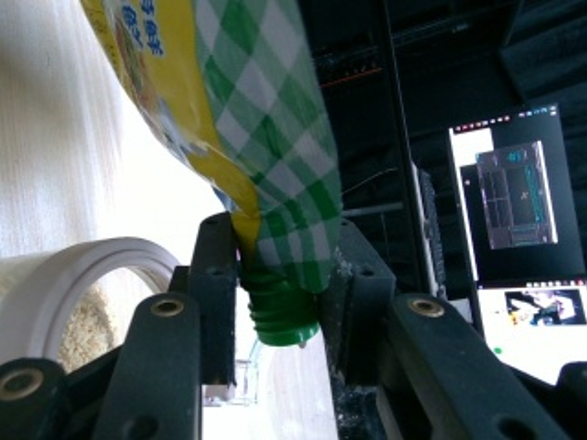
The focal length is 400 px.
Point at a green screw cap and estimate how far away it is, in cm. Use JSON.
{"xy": [281, 307], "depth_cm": 9.0}
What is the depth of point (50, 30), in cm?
23.1
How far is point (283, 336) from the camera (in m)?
0.090
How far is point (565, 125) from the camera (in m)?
1.866
